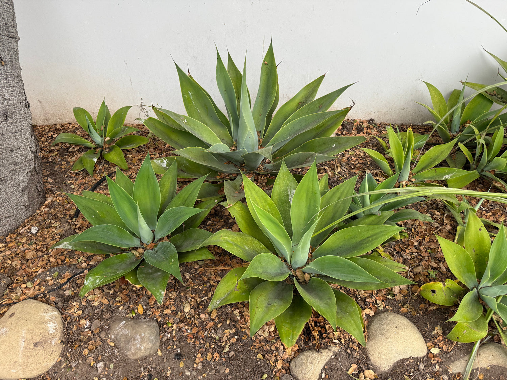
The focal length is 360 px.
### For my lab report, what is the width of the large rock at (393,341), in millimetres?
193 millimetres

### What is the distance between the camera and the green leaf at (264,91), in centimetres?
161.9 centimetres

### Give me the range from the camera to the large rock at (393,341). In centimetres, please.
123.0 centimetres

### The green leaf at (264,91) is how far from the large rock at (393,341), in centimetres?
111.0 centimetres

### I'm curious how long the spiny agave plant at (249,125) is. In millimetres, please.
921 millimetres

